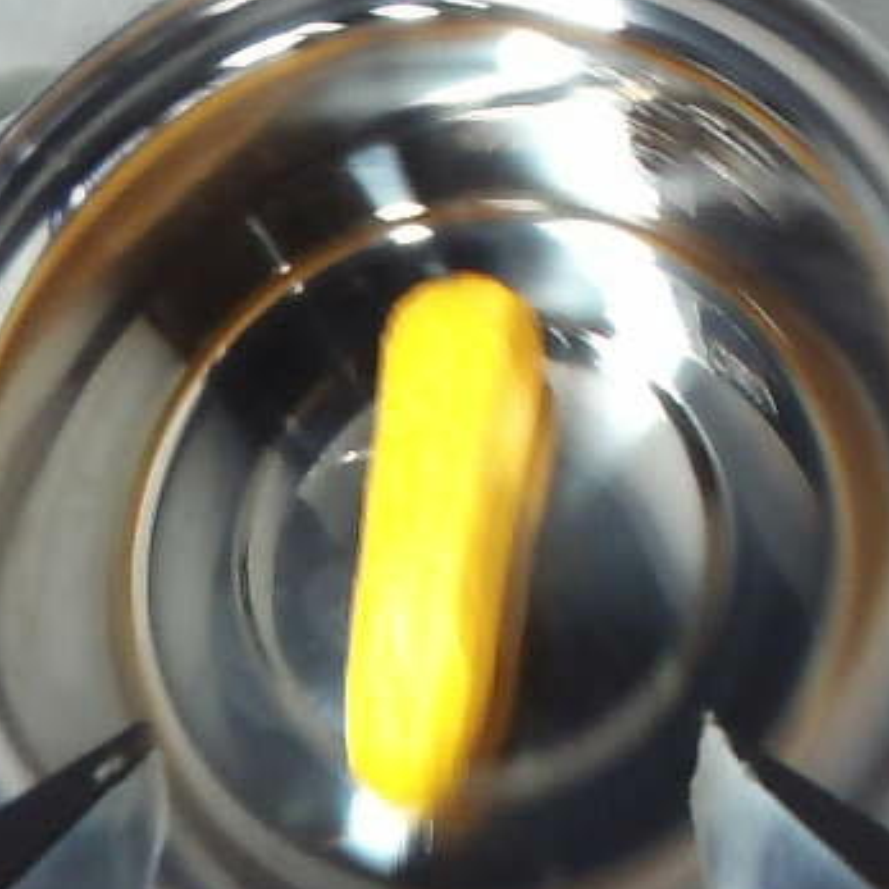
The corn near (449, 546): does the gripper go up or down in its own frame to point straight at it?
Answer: Down
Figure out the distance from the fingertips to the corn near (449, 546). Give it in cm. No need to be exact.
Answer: Around 13cm
